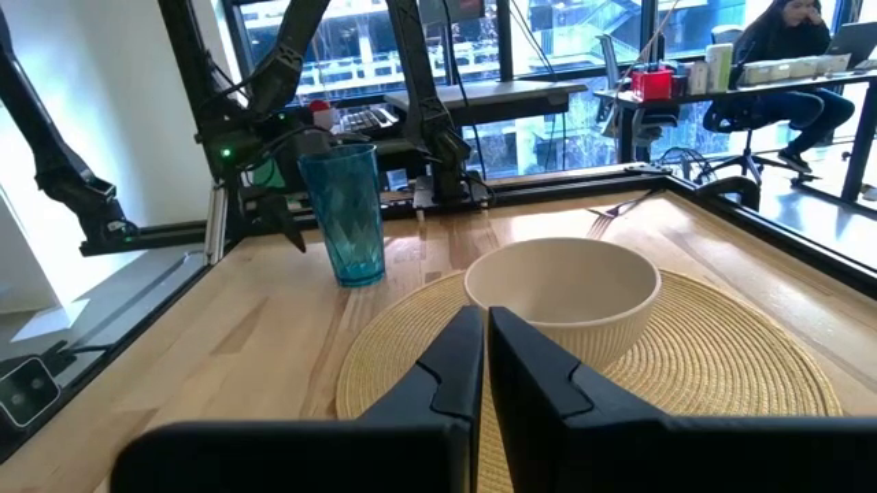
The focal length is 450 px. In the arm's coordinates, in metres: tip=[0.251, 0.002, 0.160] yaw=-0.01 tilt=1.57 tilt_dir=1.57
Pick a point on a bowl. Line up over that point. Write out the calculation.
Bowl: pixel (562, 291)
Spot straight below the gripper: below the image
Gap right in the image ≈ 0.073 m
Gap up in the image ≈ 0.263 m
Image right, in the arm's axes = (cos(yaw), sin(yaw)) = (cos(-0.01), sin(-0.01)) = (1.000, -0.010)
Image up, in the arm's axes = (-sin(yaw), cos(yaw)) = (0.010, 1.000)
Move = gap right × image right + gap up × image up = 0.073 × (1.000, -0.010) + 0.263 × (0.010, 1.000) = (0.076, 0.262) m
Target = tip + move = (0.251, 0.002) + (0.076, 0.262) = (0.327, 0.264) m
Length of the move = √(0.076² + 0.262²) = 0.273 m
Lined up to begin with (within 0.02 m)? 0.273 ≥ 0.02, so no
